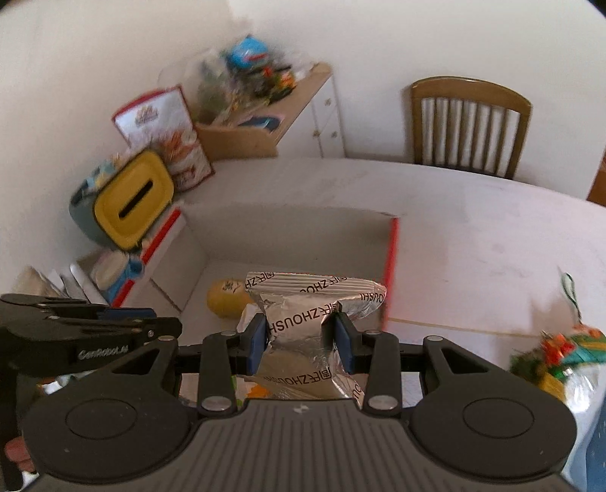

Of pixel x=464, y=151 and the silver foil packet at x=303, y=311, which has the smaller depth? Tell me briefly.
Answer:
The silver foil packet at x=303, y=311 sits closer.
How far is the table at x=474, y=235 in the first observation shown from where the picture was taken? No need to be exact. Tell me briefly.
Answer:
Its depth is about 14 inches.
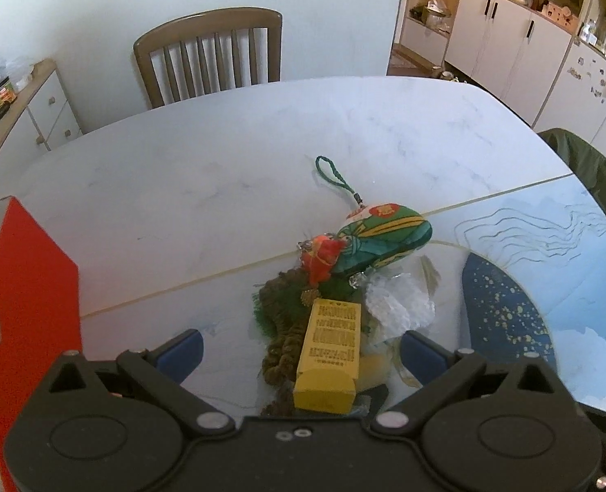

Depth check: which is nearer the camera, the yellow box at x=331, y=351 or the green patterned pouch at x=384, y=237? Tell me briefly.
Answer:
The yellow box is in front.
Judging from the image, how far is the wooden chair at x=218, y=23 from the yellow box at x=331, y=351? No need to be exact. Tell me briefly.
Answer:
Roughly 37 inches.
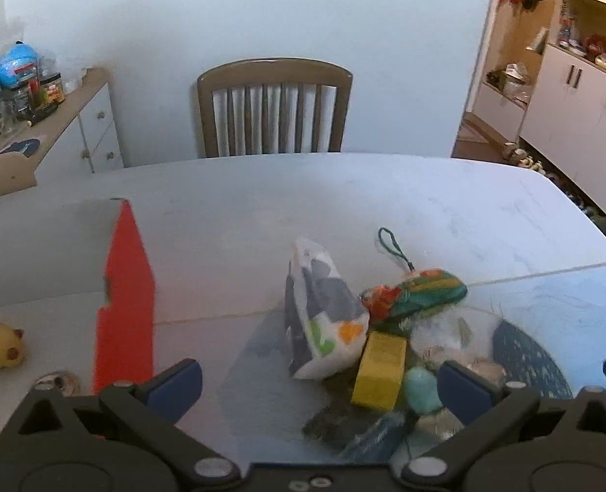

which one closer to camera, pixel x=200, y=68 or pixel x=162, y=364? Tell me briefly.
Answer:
Pixel x=162, y=364, by the look of it.
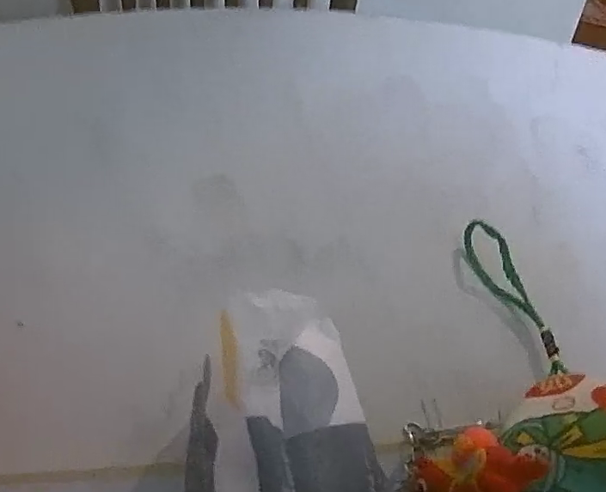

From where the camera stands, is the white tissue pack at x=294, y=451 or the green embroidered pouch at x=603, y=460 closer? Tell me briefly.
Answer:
I'd say the white tissue pack.
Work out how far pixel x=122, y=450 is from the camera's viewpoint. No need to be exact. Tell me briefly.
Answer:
Maybe 8 inches.
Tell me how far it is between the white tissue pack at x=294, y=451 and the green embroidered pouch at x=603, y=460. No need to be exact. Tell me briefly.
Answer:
approx 4 inches
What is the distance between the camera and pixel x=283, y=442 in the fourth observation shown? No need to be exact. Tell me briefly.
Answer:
Approximately 5 inches.
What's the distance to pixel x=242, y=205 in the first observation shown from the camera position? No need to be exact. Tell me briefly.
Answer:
13 inches or so.
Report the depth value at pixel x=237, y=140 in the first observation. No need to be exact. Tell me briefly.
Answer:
That's 23 inches.
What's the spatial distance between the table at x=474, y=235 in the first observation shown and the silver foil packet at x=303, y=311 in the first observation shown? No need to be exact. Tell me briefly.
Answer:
I'd say 13 inches.
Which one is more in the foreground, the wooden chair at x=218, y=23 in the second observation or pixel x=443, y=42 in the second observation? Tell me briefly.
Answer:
The closer one is the wooden chair at x=218, y=23 in the second observation.
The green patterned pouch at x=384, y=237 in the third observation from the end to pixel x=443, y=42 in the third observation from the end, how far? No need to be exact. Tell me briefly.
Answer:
Somewhere around 107 inches.
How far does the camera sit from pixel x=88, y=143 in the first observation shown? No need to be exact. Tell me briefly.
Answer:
About 19 inches.
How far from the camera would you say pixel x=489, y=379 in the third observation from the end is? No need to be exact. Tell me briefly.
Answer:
Maybe 3 inches.
